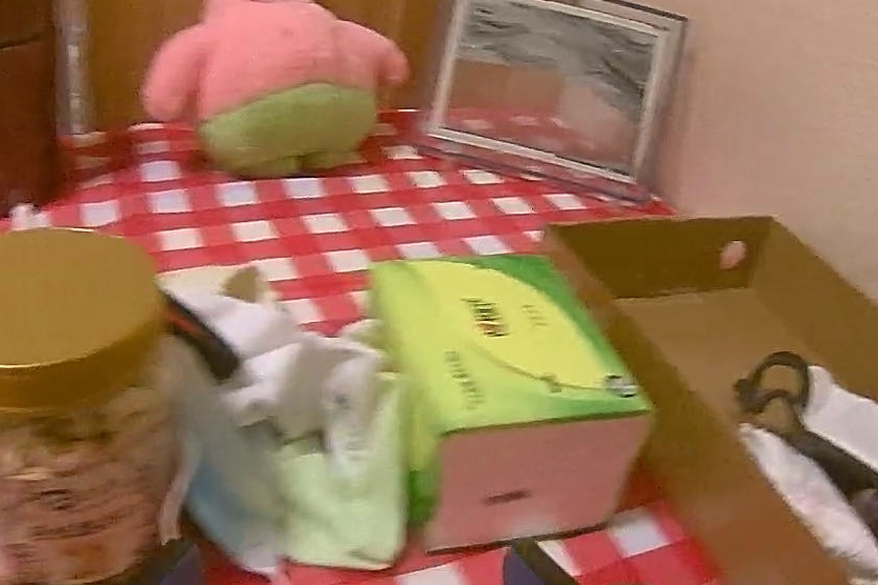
Is the arm less likely to bump nearby things while moving the tissue box at column 531, row 423 than while moving the cardboard box at column 694, row 300?
Yes.

Which of the cardboard box at column 694, row 300 or the tissue box at column 531, row 423 would be the wrong answer to 'which is bigger in real life?'
The tissue box.

